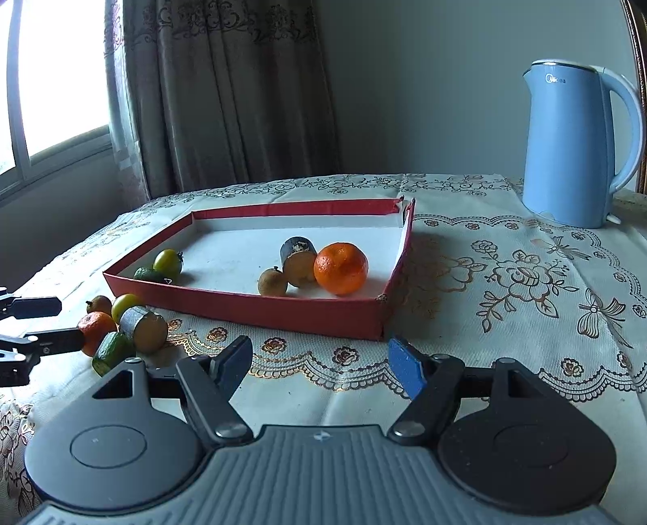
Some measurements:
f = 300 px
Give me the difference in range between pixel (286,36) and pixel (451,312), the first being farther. Around 76.9 centimeters, I think.
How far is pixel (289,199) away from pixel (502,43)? ~91.8 centimeters
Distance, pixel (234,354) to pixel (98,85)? Roughly 117.4 centimeters in a straight line.
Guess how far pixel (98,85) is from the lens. Looks like 70.0 centimeters.
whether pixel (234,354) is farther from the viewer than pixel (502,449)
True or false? true
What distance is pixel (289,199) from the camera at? Its depth is about 51.3 centimeters.
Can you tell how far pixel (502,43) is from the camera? 64.7 centimeters, roughly.
